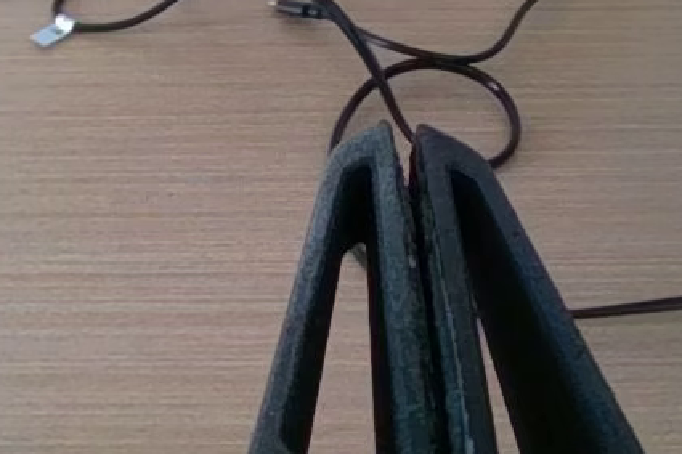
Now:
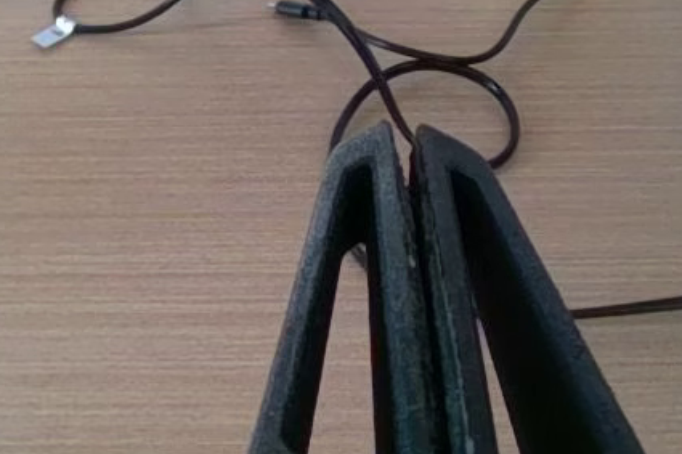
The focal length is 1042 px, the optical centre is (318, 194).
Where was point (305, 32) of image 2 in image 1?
[305, 31]
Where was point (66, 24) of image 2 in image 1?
[66, 23]
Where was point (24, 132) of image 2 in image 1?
[24, 131]
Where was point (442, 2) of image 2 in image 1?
[442, 0]
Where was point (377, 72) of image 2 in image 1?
[378, 71]
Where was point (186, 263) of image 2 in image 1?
[186, 263]
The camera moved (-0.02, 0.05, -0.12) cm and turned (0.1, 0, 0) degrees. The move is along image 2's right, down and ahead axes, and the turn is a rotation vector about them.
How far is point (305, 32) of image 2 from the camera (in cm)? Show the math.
In image 1: (305, 31)
Lens distortion: small
Without the rotation = (305, 31) rotated by (-0.1, 0, 0) degrees = (305, 33)
Parallax in y = 33 - 32 = 1 px, too small to triangulate
Depth by eye: about 45.0 cm
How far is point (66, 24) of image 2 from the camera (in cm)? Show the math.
In image 1: (66, 23)
Lens distortion: small
Without the rotation = (66, 23) rotated by (-0.1, 0, 0) degrees = (66, 25)
Parallax in y = 25 - 24 = 1 px, too small to triangulate
Depth by eye: about 45.3 cm
